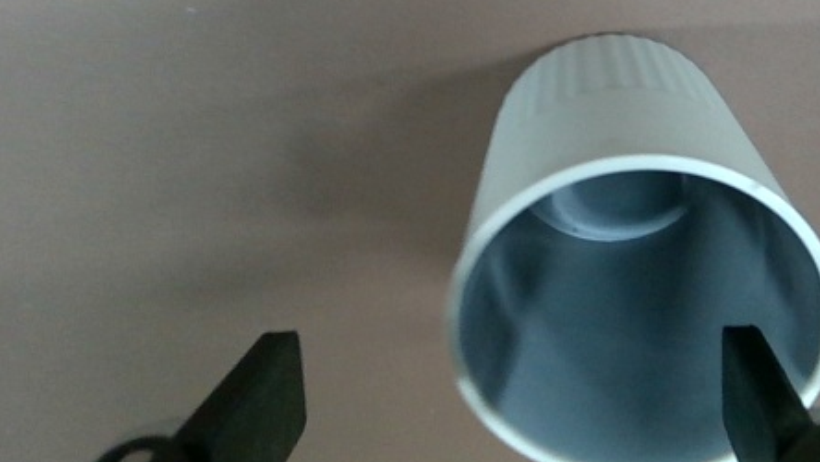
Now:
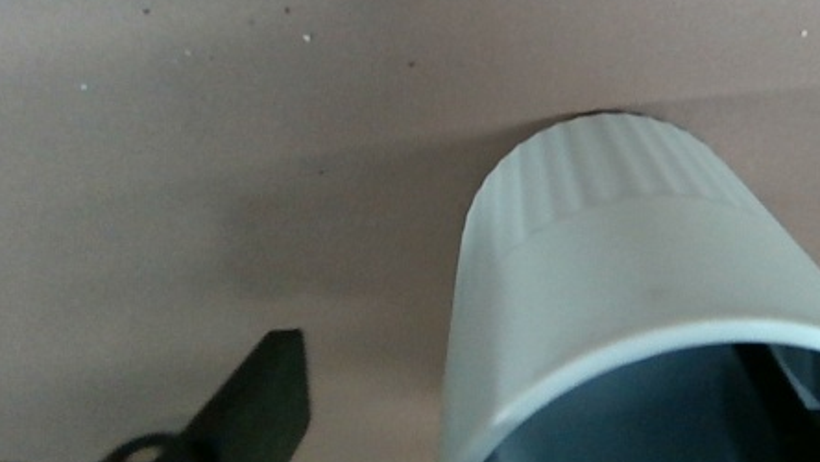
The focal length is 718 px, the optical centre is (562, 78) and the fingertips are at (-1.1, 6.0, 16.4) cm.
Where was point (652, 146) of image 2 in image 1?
[641, 58]
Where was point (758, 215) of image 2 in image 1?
[712, 106]
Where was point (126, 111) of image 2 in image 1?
[224, 31]
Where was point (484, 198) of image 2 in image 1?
[513, 101]
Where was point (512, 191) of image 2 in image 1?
[528, 90]
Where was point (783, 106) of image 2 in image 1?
[759, 31]
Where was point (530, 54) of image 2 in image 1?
out of view
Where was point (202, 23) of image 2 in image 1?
out of view
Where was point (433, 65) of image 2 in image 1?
out of view
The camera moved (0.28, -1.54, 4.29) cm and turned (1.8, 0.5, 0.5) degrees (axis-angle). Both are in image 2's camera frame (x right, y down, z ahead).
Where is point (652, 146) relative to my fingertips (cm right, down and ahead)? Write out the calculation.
Match in image 1: (641, 58)
Lens distortion: small
With the camera's turn undone = (641, 58) rotated by (-1.8, -0.5, -0.5) degrees = (635, 80)
Disparity in y = 80 - 146 = -66 px
Pixels from centre = 80 - 78 = 2 px
Depth = (focal length × move down - pixels from centre × move ahead) / disparity = (718 × (-1.54) - 2 × 4.29) / (-66) = (-1105.72 - 8.58) / (-66) = -1114.3 / (-66) = 16.9 cm
Right of the camera = (x - centre x) × depth / focal length = (652 - 562) × 16.9 / 718 = 2.1 cm
Down from the camera = (y - centre y) × depth / focal length = (146 - 78) × 16.9 / 718 = 1.6 cm
Offset = (right, down, depth) - fingertips = (2.1, 1.6, 16.9) - (-1.1, 6.0, 16.4) = (3.2, -4.4, 0.5) cm
If I closed now, would that point be between the fingertips? no
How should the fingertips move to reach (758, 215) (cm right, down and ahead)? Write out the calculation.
Match in image 1: (712, 106)
Lens distortion: small
With the camera's turn undone = (712, 106) rotated by (-1.8, -0.5, -0.5) degrees = (706, 127)
Disparity in y = 127 - 215 = -88 px
Pixels from centre = 127 - 78 = 49 px
Depth = (focal length × move down - pixels from centre × move ahead) / disparity = (718 × (-1.54) - 49 × 4.29) / (-88) = (-1105.72 - 210.21) / (-88) = -1315.93 / (-88) = 15.0 cm
Right of the camera = (x - centre x) × depth / focal length = (758 - 562) × 15.0 / 718 = 4.1 cm
Down from the camera = (y - centre y) × depth / focal length = (215 - 78) × 15.0 / 718 = 2.9 cm
Offset = (right, down, depth) - fingertips = (4.1, 2.9, 15.0) - (-1.1, 6.0, 16.4) = (5.2, -3.1, -1.4) cm
If I closed now, would that point be between the fingertips? no
